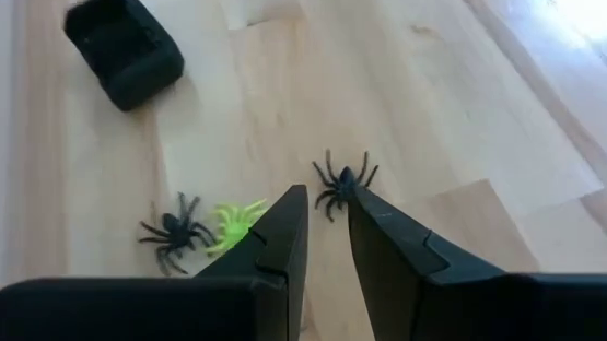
### Sweeping your gaze from the left side of the picture, which of the green spider seen at (240, 218) or the black spider seen at (341, 185) would you notice earlier?
the green spider

### Which way would a fan aimed from the black spider seen at (341, 185) at the green spider seen at (240, 218) push the air, left or right as seen by the camera?
left

